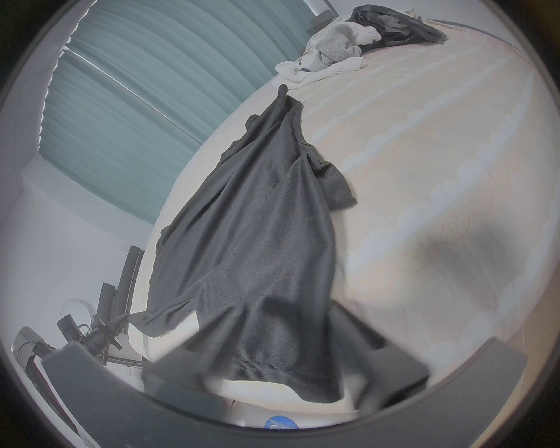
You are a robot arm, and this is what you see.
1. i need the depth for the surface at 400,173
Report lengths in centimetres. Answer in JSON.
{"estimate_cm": 9.2}
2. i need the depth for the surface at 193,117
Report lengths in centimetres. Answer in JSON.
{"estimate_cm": 119.2}
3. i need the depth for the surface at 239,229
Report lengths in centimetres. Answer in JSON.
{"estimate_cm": 18.5}
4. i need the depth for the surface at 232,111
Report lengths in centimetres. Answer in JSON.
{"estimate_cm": 125.5}
